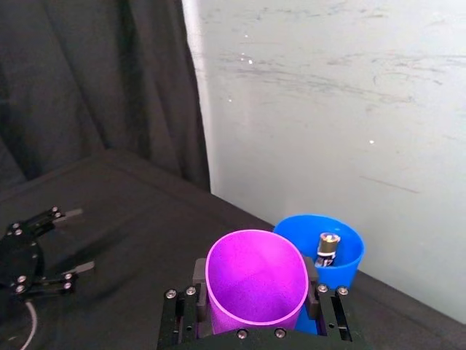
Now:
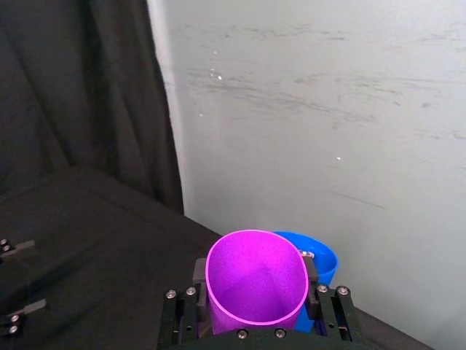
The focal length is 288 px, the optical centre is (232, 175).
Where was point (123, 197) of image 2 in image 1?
[156, 178]
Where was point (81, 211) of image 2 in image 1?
[117, 190]
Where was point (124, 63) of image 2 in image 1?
[156, 48]
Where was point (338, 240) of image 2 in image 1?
[369, 227]
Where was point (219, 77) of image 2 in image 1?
[249, 61]
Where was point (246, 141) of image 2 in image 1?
[275, 125]
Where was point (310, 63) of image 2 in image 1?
[345, 44]
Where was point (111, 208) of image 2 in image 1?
[145, 188]
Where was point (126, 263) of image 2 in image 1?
[161, 238]
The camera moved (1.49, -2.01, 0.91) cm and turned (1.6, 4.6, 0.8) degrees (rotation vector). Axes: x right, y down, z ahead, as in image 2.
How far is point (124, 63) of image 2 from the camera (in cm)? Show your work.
In image 1: (156, 48)
Lens distortion: small
Without the rotation = (156, 48) rotated by (-1.6, -4.6, -0.8) degrees = (130, 56)
Disparity in y = 56 − 63 = -7 px, too small to triangulate
Estimated depth ≈ 73.4 cm
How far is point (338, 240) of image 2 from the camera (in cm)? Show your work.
In image 1: (369, 227)
Lens distortion: small
Without the rotation = (369, 227) rotated by (-1.6, -4.6, -0.8) degrees = (343, 232)
Disparity in y = 232 − 240 = -8 px, too small to triangulate
Estimated depth ≈ 71.2 cm
